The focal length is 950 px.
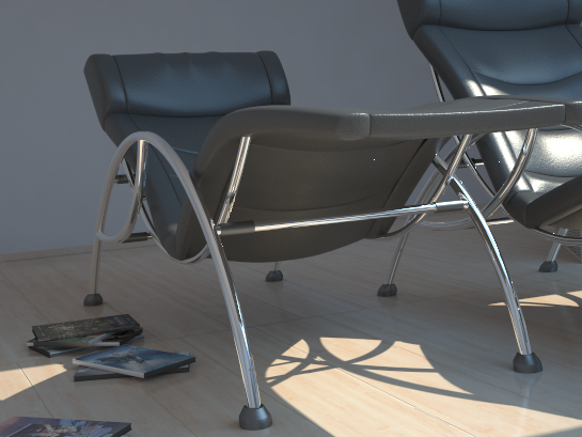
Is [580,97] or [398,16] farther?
[398,16]

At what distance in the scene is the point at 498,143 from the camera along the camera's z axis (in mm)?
2958

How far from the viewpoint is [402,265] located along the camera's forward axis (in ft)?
13.8

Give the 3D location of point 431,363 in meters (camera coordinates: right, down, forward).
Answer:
(0.38, 0.39, 2.57)

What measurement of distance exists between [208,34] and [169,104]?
6.78 feet

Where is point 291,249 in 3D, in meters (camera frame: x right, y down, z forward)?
(0.00, 0.09, 2.84)

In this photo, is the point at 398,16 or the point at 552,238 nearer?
the point at 552,238

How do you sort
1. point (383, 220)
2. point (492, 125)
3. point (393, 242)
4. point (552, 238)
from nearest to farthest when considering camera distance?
1. point (492, 125)
2. point (552, 238)
3. point (383, 220)
4. point (393, 242)

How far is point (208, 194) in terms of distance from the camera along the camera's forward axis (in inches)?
99.2

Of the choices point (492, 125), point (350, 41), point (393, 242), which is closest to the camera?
point (492, 125)

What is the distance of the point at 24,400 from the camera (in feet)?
8.12

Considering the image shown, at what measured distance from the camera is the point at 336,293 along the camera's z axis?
366 centimetres

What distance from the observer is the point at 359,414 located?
218 cm

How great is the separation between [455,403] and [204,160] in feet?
2.82

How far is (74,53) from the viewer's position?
514cm

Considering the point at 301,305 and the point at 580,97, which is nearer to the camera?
the point at 580,97

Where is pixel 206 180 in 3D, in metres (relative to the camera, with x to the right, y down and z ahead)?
(-0.22, -0.10, 2.46)

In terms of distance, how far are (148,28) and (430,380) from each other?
343cm

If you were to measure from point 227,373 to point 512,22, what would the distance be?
5.51ft

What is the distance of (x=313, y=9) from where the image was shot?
18.6 ft

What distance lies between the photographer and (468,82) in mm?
3072

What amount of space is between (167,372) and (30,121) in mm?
2810

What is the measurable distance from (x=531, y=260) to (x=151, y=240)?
2.22 metres
